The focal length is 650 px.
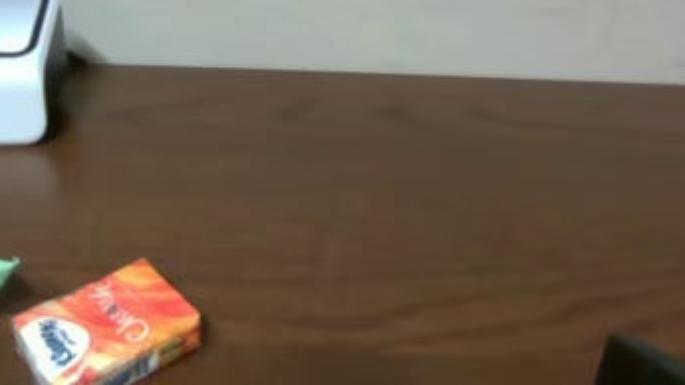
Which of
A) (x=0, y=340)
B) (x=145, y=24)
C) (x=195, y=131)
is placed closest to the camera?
(x=0, y=340)

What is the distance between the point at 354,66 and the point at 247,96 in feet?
0.379

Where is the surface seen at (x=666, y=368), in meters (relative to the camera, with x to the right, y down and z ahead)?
(0.041, 0.022, 0.089)

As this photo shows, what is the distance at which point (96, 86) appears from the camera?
1.803ft

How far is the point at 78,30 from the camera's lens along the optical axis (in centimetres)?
57.3

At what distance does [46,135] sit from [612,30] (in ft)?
1.655

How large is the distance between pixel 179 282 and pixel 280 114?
0.719 feet

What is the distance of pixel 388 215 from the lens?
42.3 centimetres

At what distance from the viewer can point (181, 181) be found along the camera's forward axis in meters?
0.435

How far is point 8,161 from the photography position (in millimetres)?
435

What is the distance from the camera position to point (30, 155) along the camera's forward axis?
445 millimetres

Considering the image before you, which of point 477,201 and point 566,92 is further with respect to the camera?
point 566,92

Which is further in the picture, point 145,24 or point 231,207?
point 145,24

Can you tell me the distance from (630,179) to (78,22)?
18.87 inches

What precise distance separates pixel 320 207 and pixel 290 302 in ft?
0.302

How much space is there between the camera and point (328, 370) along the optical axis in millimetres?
311

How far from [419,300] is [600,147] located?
0.249m

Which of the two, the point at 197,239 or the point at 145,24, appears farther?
the point at 145,24

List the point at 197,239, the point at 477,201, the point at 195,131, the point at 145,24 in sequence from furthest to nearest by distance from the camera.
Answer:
the point at 145,24, the point at 195,131, the point at 477,201, the point at 197,239

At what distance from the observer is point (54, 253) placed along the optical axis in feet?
1.180

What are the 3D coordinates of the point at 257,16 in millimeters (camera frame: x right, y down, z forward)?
(-79, -161, 581)

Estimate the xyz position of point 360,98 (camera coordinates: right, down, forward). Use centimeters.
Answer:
(1.4, -8.3, 57.1)

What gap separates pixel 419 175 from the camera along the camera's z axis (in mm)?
468
